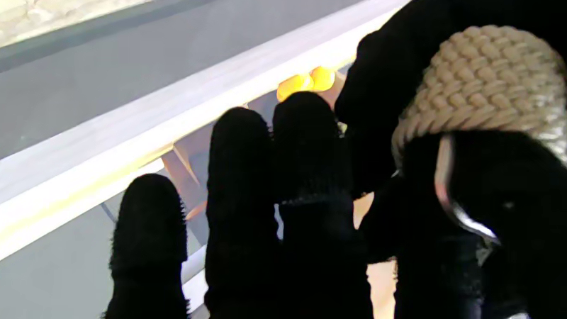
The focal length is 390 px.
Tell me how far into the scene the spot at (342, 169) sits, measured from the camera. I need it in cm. 9.2 cm
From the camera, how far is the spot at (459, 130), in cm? 9.1 cm
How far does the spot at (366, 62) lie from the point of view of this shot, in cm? 10.3 cm
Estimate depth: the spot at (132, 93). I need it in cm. 40.0 cm
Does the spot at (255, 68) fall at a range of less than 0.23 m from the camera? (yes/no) No
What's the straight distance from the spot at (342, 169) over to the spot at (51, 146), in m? 0.342 m
